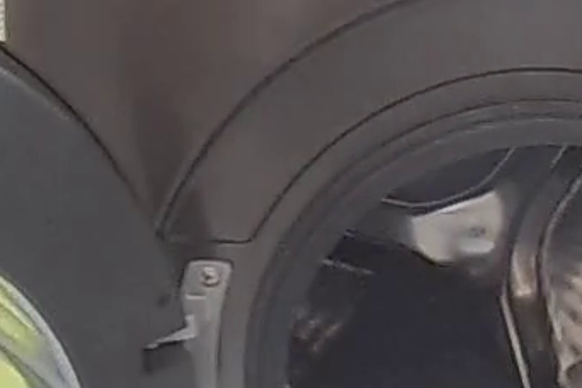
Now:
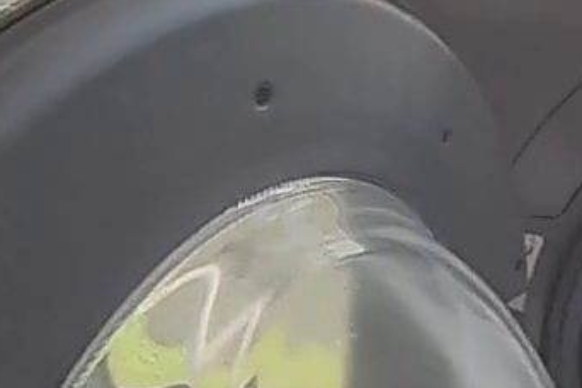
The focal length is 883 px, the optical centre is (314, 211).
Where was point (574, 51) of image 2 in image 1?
[247, 51]
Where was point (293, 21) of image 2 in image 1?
out of view
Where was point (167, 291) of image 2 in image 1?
out of view
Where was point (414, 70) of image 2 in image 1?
out of view
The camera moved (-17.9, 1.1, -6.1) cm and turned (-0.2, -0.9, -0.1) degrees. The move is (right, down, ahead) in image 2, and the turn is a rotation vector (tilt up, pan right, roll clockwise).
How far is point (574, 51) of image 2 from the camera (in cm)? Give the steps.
In image 1: (247, 51)
Lens distortion: too large to triangulate
Depth by eye: about 50.4 cm
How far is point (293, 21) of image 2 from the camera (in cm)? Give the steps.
In image 1: out of view, so can't triangulate
Depth by eye: about 29.6 cm
